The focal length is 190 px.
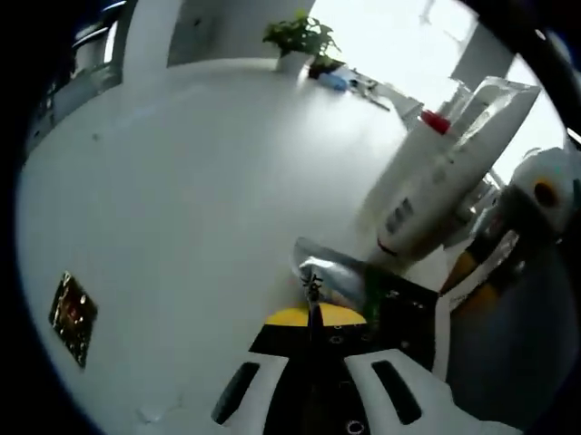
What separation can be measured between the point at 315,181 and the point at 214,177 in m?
0.11

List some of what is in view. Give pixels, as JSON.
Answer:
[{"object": "small dark card", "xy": [73, 307]}]

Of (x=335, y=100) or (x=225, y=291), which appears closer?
(x=225, y=291)

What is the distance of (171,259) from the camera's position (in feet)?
0.37

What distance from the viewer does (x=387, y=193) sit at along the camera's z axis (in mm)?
159

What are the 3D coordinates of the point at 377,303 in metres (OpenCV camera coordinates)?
(0.055, 0.065, 0.140)

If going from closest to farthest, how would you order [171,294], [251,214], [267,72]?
[171,294]
[251,214]
[267,72]

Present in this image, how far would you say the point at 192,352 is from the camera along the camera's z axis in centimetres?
8.1

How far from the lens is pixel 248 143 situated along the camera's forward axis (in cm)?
22.5

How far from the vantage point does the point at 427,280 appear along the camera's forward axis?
17.4cm

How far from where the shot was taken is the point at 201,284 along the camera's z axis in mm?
111

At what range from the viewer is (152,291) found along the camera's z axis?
0.09 m

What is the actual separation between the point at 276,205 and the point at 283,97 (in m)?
0.37

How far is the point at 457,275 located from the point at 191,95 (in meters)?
0.54

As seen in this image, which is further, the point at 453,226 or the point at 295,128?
the point at 295,128

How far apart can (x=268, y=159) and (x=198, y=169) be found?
0.08 metres

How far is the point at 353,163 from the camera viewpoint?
0.27 m

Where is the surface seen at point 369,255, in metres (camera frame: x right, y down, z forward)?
(0.051, 0.027, 0.155)
